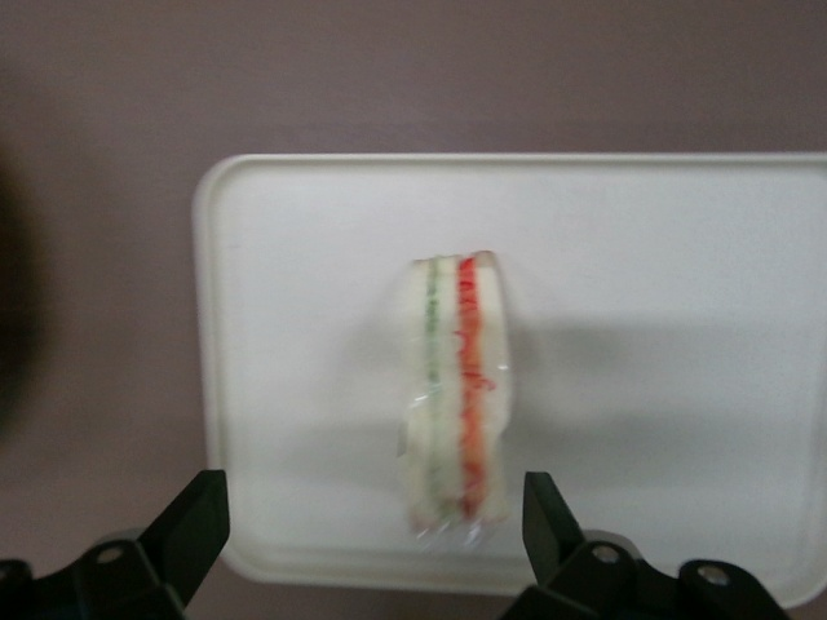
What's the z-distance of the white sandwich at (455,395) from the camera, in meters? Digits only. 0.252
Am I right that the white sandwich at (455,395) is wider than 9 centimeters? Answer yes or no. no
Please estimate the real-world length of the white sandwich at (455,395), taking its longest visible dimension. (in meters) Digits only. 0.141
